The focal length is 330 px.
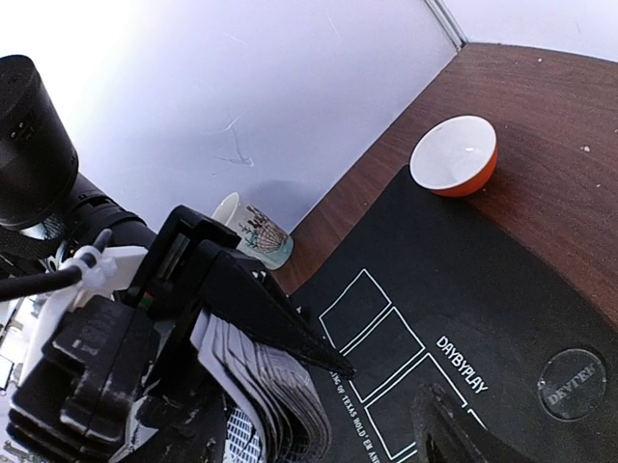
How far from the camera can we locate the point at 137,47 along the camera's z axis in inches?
17.56

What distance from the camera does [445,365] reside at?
287mm

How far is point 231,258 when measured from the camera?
0.12 meters

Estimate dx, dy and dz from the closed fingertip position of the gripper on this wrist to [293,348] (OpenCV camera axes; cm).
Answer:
(-1.0, -0.6, 3.5)

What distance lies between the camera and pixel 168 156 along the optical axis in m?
0.56

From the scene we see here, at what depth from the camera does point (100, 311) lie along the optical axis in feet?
0.23

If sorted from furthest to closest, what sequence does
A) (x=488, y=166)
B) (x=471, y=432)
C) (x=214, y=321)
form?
(x=488, y=166) > (x=214, y=321) > (x=471, y=432)

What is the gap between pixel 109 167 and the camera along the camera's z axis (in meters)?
0.53

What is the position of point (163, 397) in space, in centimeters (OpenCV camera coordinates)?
(-6.4, 7.2, 11.7)

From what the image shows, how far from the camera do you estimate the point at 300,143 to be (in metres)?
0.62

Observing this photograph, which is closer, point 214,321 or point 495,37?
point 214,321

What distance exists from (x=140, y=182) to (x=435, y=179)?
51.5 centimetres

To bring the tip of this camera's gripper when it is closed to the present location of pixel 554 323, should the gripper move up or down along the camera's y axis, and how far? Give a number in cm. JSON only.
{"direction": "down", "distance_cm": 2.9}

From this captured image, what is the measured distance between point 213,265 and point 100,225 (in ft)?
0.22

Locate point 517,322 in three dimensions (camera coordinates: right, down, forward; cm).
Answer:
(18.9, 8.7, 25.6)

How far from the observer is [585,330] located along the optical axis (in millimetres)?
203

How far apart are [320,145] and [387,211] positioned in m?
0.25

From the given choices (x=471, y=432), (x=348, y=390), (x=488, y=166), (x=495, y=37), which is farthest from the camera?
(x=495, y=37)

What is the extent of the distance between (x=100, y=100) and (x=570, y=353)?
0.73 meters

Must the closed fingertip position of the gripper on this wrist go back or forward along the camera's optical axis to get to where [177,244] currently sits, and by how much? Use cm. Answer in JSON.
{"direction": "forward", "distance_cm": 3.4}

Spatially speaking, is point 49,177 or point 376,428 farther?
point 376,428

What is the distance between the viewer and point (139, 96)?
1.612 feet

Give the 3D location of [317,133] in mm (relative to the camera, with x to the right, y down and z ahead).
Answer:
(7, -187, 625)

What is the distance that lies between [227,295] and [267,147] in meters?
0.53

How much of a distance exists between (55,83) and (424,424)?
0.68 m

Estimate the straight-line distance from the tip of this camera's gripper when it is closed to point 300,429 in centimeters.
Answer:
1.7

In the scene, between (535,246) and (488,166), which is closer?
(535,246)
